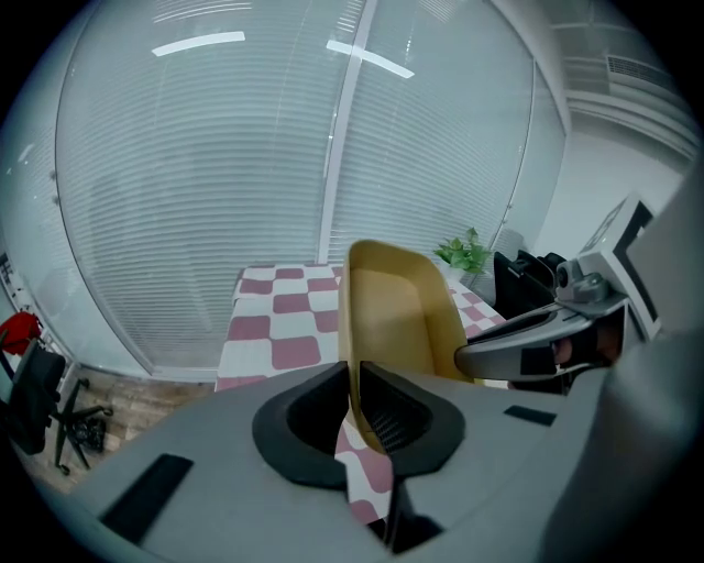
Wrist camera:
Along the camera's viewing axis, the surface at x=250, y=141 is 0.31 meters out.
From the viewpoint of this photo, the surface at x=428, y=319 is 0.17 meters away.
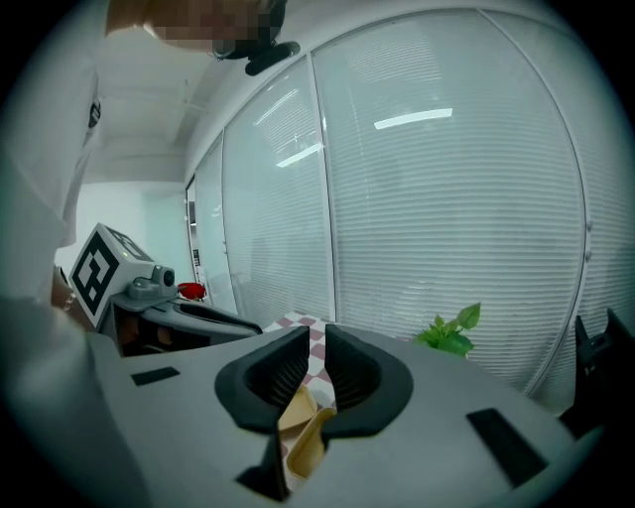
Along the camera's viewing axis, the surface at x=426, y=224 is 0.44 meters out.
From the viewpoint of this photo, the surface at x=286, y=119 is 0.70 meters away.
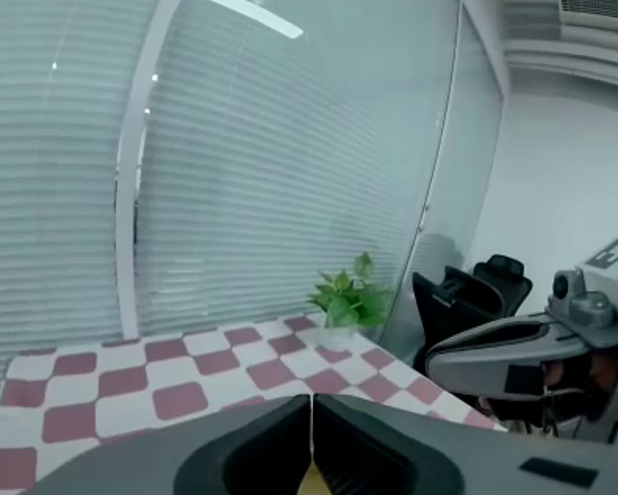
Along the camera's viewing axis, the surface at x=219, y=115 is 0.45 meters out.
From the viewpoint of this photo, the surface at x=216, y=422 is 0.07 meters away.
